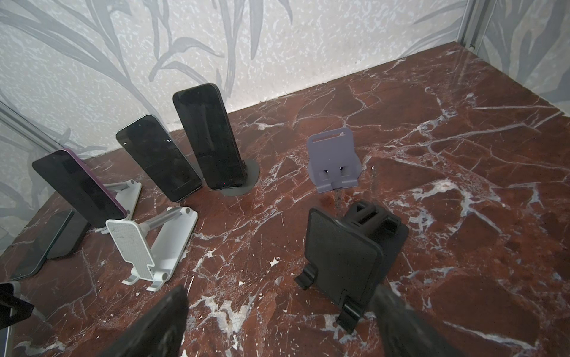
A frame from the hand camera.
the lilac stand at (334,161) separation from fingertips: 20.8 centimeters
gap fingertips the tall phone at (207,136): 25.2 centimeters
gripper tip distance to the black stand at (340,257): 10.1 centimeters
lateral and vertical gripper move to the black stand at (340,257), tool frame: right 5.7 centimeters; down 4.9 centimeters
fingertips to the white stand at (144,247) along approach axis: 14.0 centimeters
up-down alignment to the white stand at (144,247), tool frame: down 10.7 centimeters
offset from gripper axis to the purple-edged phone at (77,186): left 35.2 centimeters; down 8.2 centimeters
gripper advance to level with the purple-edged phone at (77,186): 25.6 centimeters
